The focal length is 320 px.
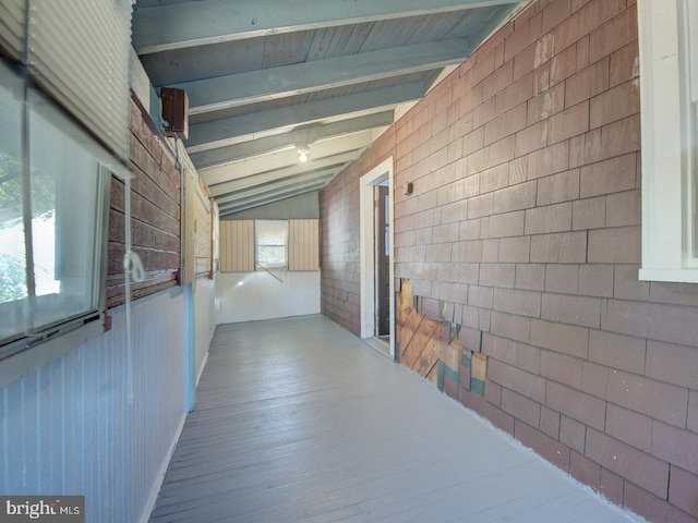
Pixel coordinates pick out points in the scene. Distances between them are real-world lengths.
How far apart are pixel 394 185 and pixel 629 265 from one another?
264 cm

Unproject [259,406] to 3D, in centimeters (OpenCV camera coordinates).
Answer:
(-74, 120, 265)

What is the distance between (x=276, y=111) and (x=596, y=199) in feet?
8.22

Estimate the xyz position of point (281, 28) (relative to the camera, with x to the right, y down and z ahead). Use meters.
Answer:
(-0.36, -1.27, 1.74)

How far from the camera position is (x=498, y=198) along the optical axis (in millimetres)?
2248

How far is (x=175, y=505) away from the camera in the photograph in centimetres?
159

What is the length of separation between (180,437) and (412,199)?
2.89 m

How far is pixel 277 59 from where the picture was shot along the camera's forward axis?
2.20 metres

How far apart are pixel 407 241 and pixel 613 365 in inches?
86.9

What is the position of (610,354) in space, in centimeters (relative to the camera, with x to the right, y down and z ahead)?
(130, 46, 160)

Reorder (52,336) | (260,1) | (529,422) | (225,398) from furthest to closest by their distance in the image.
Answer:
(225,398)
(529,422)
(260,1)
(52,336)

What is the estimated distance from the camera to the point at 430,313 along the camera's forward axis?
121 inches

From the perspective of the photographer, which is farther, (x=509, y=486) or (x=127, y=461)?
(x=509, y=486)

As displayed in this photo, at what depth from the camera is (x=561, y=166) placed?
1823mm

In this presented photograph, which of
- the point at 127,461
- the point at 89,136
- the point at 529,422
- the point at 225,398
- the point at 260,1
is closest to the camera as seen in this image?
the point at 89,136

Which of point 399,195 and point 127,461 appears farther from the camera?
point 399,195

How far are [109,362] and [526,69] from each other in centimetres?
271

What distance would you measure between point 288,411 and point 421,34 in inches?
120

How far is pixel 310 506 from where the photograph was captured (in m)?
1.59

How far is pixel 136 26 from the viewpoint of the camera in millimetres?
1527

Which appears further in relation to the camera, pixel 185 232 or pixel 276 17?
pixel 185 232

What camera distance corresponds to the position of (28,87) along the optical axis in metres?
0.67

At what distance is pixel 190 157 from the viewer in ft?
10.3
